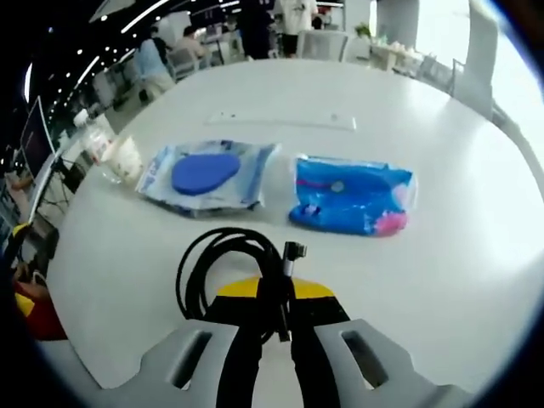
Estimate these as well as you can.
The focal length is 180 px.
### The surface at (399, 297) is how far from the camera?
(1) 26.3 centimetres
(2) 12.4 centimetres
2

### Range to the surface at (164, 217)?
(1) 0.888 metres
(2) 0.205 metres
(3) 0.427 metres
2

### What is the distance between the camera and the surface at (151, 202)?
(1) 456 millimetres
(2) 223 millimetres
2

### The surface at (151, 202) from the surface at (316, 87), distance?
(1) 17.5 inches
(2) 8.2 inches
1

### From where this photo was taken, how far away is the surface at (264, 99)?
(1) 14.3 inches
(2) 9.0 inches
1

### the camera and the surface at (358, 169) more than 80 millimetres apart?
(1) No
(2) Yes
2

